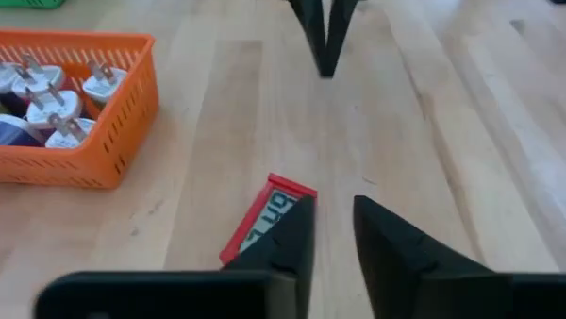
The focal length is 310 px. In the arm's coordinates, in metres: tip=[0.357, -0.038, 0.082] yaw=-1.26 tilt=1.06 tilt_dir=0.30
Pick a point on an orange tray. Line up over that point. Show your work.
Orange tray: pixel (91, 166)
Spot straight below the gripper: (319, 283)
Offset right in the image ≈ -0.137 m
Offset up in the image ≈ 0.054 m
Image right, in the arm's axes = (cos(yaw), sin(yaw)) = (cos(-1.26), sin(-1.26)) = (0.306, -0.952)
Image up, in the arm's axes = (-sin(yaw), cos(yaw)) = (0.952, 0.306)
Move = offset right × image right + offset up × image up = -0.137 × (0.306, -0.952) + 0.054 × (0.952, 0.306) = (0.009, 0.147) m
Target = tip + move = (0.357, -0.038) + (0.009, 0.147) = (0.366, 0.109) m
Distance to move = √(0.009² + 0.147²) = 0.147 m
Already lined up (within 0.02 m)? 0.147 ≥ 0.02, so no
